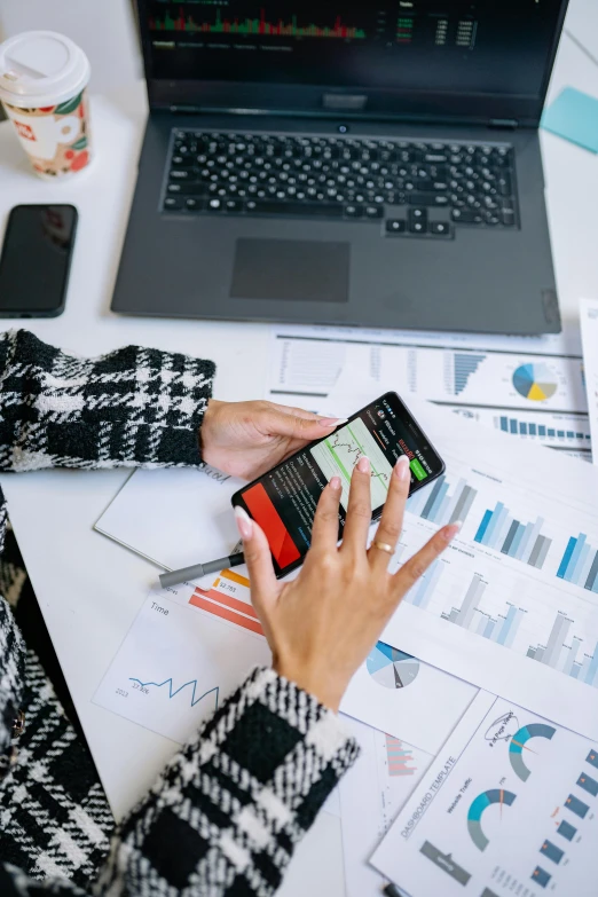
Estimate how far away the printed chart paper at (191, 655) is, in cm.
63.2
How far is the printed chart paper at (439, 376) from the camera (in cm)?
77.6
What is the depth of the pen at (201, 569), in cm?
65.3
